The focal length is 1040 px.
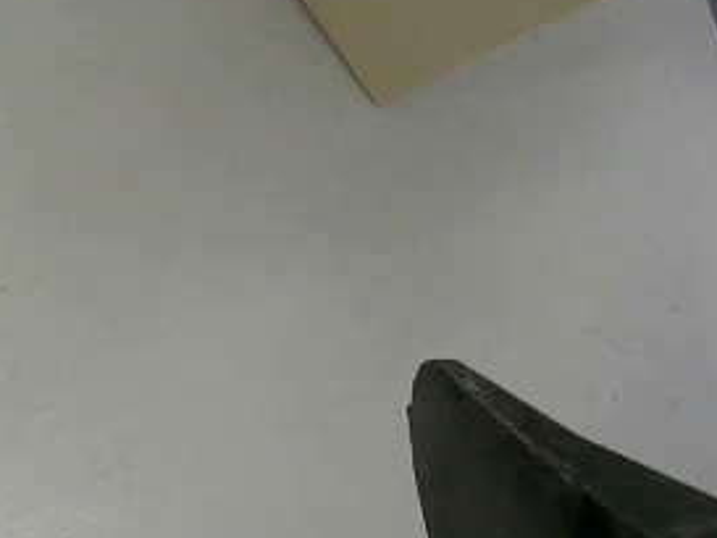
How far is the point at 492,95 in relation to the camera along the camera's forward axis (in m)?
0.555

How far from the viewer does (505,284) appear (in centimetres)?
53.4

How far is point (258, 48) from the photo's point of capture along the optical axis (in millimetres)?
452

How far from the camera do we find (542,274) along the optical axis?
0.554m

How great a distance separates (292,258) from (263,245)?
1.6cm

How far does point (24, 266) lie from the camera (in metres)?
0.357

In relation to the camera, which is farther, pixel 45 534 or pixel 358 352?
pixel 358 352

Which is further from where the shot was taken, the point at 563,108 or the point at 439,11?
the point at 563,108

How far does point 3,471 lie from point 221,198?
145mm

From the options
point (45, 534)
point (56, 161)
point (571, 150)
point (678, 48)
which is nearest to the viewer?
point (45, 534)

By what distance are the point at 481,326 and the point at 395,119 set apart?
108mm

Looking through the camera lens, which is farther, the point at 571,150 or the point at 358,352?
the point at 571,150

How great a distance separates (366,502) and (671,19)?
40.0cm

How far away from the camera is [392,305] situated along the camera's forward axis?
1.569ft

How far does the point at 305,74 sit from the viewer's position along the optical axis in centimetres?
46.9

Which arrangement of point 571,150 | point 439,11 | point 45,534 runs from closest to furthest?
point 45,534
point 439,11
point 571,150

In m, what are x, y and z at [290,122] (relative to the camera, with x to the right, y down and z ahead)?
(-0.031, -0.065, 0.457)

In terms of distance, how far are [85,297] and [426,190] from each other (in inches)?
7.69

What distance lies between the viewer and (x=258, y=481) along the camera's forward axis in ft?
1.346

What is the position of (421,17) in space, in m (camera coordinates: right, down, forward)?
(0.026, -0.107, 0.450)

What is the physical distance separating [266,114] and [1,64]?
124 mm

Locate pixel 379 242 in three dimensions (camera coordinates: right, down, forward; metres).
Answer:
(0.008, -0.012, 0.480)

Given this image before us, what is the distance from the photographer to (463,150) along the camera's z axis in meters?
0.532
